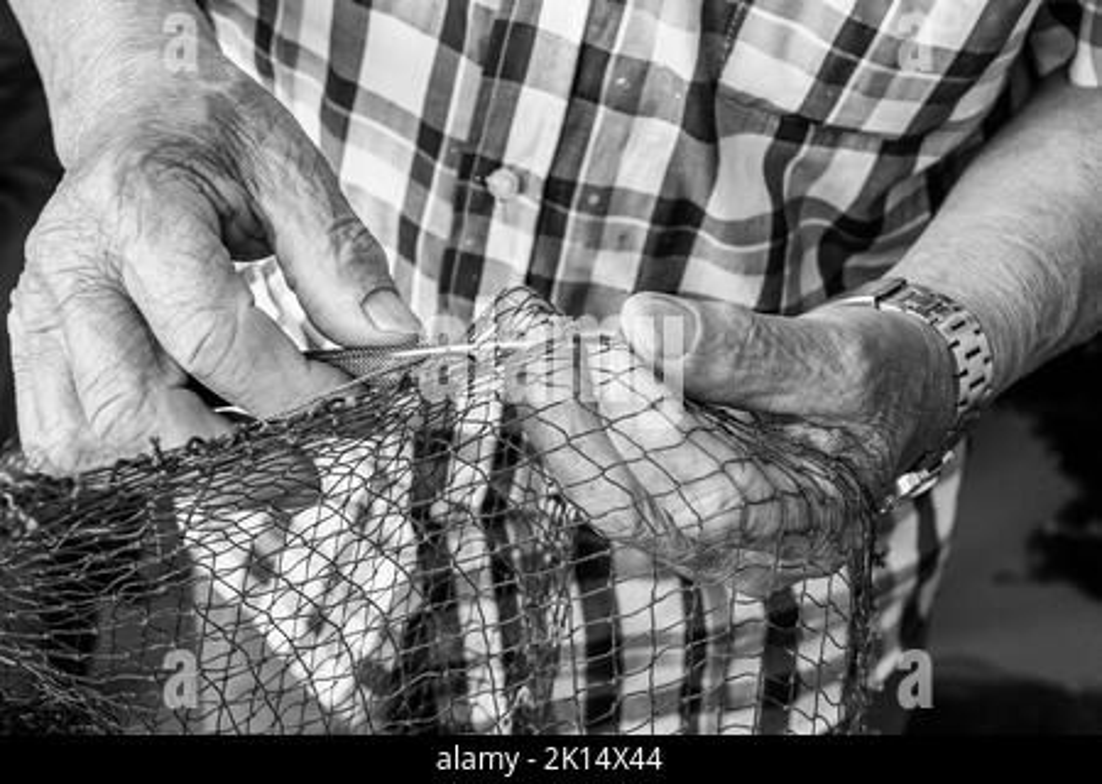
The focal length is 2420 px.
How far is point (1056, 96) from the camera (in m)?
0.853
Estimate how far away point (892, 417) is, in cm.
73.2
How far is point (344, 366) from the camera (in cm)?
69.3
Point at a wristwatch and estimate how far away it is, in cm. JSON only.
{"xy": [963, 361], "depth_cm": 77.2}
